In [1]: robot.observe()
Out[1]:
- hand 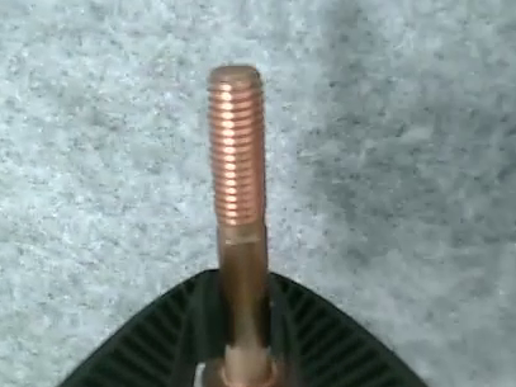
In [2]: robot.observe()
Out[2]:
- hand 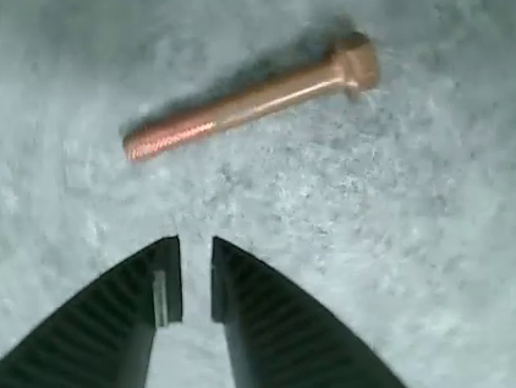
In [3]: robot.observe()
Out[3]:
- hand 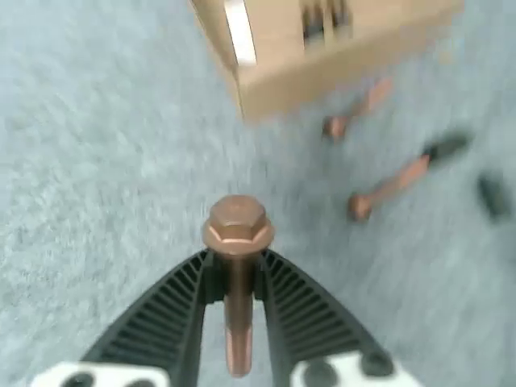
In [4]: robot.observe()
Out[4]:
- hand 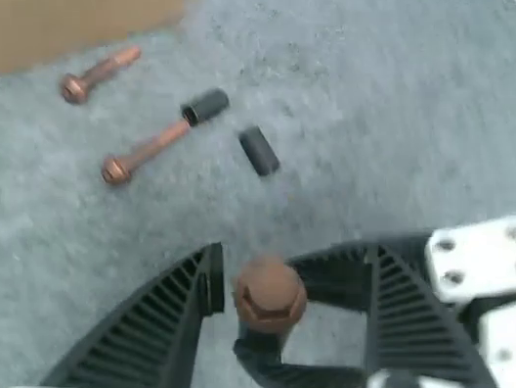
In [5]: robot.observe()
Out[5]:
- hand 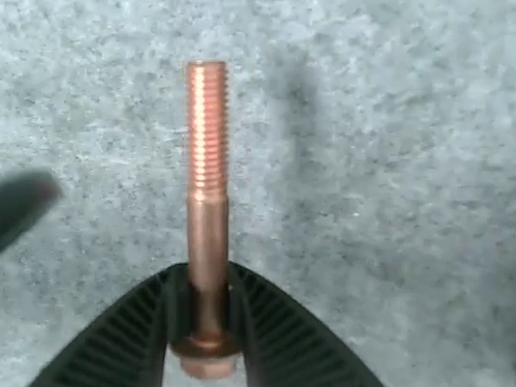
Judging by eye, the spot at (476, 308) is 6 inches from the camera.
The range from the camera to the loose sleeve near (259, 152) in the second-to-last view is 13 inches.
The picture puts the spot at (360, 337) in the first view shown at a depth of 4 inches.
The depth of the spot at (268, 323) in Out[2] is 4 inches.
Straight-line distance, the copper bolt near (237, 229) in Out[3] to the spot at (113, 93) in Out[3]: 10 inches.
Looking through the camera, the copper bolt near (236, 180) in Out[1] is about 4 inches away.
